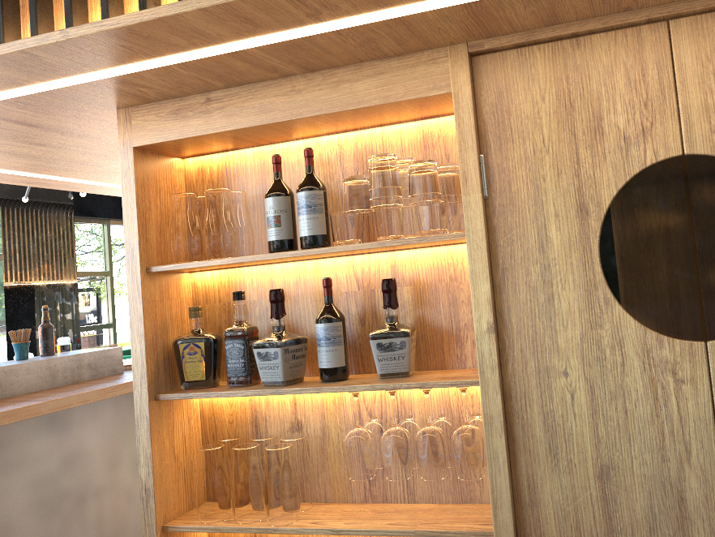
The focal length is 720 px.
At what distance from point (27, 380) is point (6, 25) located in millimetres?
2413

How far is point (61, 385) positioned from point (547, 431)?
9.68 feet

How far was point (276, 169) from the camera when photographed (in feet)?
7.07

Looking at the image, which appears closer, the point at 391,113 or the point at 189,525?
the point at 391,113

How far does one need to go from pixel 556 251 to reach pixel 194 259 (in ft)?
3.52

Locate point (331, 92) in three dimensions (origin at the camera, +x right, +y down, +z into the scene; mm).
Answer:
(-70, -482, 1968)

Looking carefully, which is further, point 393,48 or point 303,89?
point 303,89

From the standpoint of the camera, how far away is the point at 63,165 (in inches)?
121

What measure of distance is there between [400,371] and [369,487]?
412mm

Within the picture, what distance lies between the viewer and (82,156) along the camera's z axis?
9.59ft

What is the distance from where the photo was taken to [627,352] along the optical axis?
1694mm

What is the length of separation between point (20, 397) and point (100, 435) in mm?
657

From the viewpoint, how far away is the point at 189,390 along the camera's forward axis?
2253 mm

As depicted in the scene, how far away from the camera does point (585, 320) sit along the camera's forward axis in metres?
1.73

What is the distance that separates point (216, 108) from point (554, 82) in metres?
0.97

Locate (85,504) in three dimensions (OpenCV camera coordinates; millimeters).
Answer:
(-1416, 1232, 4033)

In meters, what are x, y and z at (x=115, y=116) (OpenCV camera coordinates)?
(-0.76, -0.48, 2.33)

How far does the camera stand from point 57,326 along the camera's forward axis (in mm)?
8773

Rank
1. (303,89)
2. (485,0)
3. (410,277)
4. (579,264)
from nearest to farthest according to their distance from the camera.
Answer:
(485,0) → (579,264) → (303,89) → (410,277)

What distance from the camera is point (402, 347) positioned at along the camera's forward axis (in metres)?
2.02

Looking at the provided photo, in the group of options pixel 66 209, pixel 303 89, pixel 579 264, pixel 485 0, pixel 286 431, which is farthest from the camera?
pixel 66 209

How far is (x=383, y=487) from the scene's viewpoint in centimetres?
218
